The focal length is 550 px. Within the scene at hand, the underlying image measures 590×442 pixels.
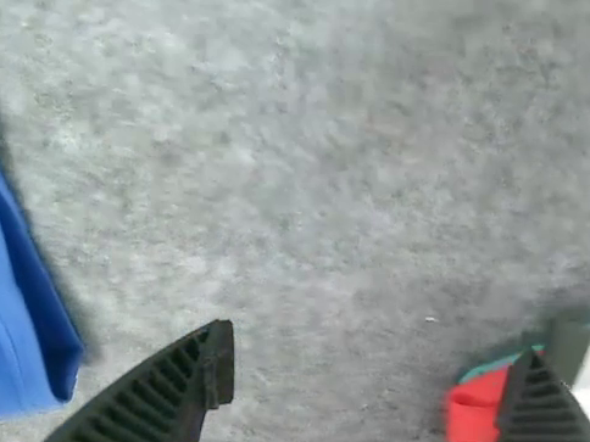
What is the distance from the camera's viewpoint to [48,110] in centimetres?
17.0

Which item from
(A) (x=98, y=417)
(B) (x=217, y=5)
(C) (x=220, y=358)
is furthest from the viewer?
(B) (x=217, y=5)

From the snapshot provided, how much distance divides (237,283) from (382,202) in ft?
0.181

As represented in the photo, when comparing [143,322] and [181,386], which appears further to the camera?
[143,322]

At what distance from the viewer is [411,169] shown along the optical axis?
18.1 cm

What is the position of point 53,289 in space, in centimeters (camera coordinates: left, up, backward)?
(8.1, -2.3, -18.1)

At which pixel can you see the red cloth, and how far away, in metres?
(471, 425), 0.190 metres

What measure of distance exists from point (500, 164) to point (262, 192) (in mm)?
78

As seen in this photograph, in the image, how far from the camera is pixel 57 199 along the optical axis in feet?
0.585

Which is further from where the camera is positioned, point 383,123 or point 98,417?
point 383,123

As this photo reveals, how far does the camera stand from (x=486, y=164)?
18.3cm

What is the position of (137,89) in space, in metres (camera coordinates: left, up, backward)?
(0.048, 0.040, -0.168)

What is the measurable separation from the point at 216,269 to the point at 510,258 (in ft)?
0.330

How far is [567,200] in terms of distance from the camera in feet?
0.619

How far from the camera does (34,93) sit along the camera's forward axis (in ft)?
0.555

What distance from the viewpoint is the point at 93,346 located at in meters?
0.191

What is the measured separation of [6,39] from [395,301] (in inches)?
5.88

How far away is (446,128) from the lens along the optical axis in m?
0.179
